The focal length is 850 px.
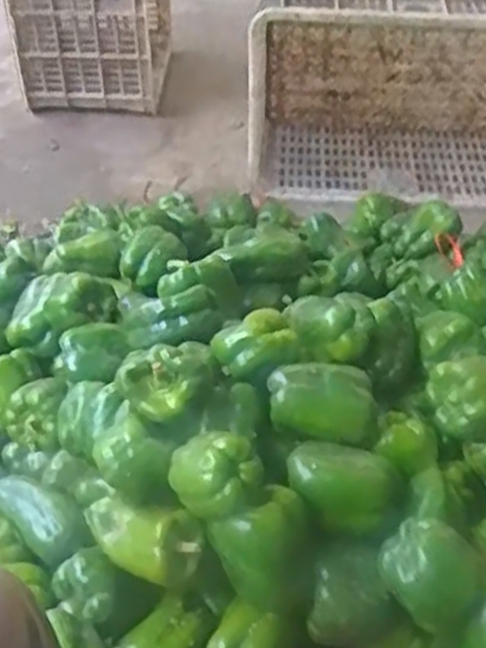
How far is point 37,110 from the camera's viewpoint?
208.8cm

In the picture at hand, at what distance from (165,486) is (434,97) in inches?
54.82

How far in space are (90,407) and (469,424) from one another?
1.443 feet

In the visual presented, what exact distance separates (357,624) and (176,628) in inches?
7.28

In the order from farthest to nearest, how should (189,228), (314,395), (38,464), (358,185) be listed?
1. (358,185)
2. (189,228)
3. (38,464)
4. (314,395)

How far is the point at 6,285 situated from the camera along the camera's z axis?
124.7cm

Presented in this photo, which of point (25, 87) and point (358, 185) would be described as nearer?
point (358, 185)

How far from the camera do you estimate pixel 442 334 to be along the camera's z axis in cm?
108.6

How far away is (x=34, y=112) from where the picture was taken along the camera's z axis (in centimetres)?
206.8

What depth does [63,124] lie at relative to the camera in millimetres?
2041

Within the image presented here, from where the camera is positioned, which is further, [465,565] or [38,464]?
[38,464]

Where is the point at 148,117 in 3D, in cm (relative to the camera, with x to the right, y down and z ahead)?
(-22.4, -49.0, 202.8)

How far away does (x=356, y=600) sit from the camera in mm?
844

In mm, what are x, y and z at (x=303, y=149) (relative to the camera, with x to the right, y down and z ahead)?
(137, -392, 1912)

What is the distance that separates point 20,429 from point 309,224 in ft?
2.148

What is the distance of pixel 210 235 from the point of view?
1.461 meters

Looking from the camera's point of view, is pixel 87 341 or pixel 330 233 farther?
pixel 330 233

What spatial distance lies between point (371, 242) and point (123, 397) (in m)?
0.741

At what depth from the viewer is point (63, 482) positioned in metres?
1.017

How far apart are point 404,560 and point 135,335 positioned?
0.425m

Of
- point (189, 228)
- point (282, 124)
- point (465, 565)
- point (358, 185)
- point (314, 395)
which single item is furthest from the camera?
point (282, 124)

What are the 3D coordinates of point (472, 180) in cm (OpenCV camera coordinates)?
(49.4, -30.9, 182.5)

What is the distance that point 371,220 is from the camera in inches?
62.52
